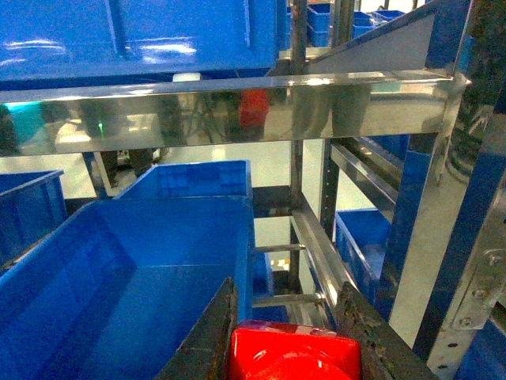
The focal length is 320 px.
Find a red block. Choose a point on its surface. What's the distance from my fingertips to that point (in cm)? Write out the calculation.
Where the fingertips would meet: at (288, 270), depth ~ 10.1 cm
Red block: at (289, 359), depth ~ 7.0 cm
Ahead = object depth - fingertip depth = 7.0 - 10.1 = -3.1 cm
Right of the fingertips ~ -0.2 cm
Down from the fingertips ~ 1.3 cm
Straight-line distance = sqrt(ahead**2 + right**2 + down**2) = sqrt((-3.1)**2 + (-0.2)**2 + 1.3**2) = 3.4 cm
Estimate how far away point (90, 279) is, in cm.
61.8
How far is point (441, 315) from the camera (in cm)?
38.1
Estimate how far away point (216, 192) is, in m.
1.035
